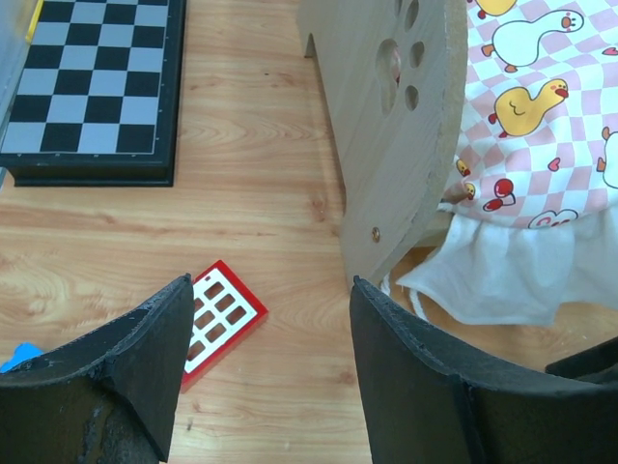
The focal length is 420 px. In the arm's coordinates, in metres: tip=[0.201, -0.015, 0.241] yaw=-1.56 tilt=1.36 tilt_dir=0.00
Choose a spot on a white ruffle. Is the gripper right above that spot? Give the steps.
White ruffle: pixel (502, 273)
Where the gripper would land: (256, 379)
Offset right in the image ≈ 0.179 m
Offset up in the image ≈ 0.064 m
Image right, in the arm's axes = (cos(yaw), sin(yaw)) = (cos(-1.56), sin(-1.56)) = (0.011, -1.000)
Image up, in the arm's axes = (-sin(yaw), cos(yaw)) = (1.000, 0.011)
Move = offset right × image right + offset up × image up = 0.179 × (0.011, -1.000) + 0.064 × (1.000, 0.011) = (0.066, -0.178) m
Goal = tip + move = (0.201, -0.015) + (0.066, -0.178) = (0.267, -0.193) m
Distance to move = √(0.066² + (-0.178)²) = 0.190 m
Lined up (within 0.02 m)? 0.190 ≥ 0.02, so no
